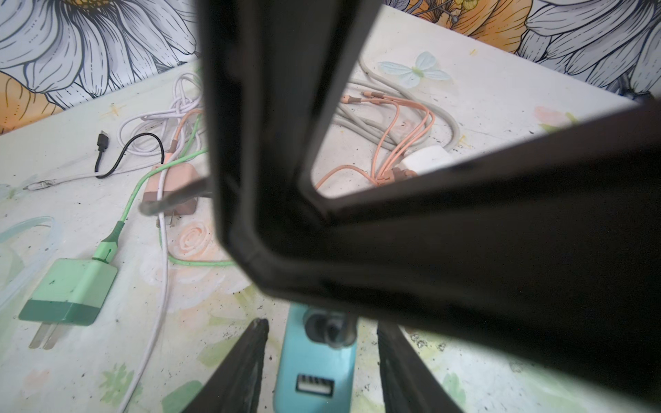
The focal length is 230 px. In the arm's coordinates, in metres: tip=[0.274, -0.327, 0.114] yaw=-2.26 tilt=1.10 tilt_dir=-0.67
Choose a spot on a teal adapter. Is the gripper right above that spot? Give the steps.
Teal adapter: pixel (314, 371)
Going straight down, the gripper lands at: (320, 333)
Offset right in the image ≈ -0.002 m
Offset up in the image ≈ -0.012 m
Image right, in the arm's axes = (cos(yaw), sin(yaw)) = (cos(-2.26), sin(-2.26)) = (-0.636, -0.772)
Image up, in the arm's axes = (-sin(yaw), cos(yaw)) = (0.772, -0.636)
Move = offset right · image right + offset up · image up = -0.002 · (-0.636, -0.772) + (-0.012) · (0.772, -0.636) = (-0.008, 0.009) m
New position = tip + move = (0.274, -0.327) + (-0.008, 0.009) = (0.266, -0.318) m
Length of the move = √((-0.008)² + 0.009²) = 0.012 m
Lined up (within 0.02 m)? 0.012 < 0.02, so yes
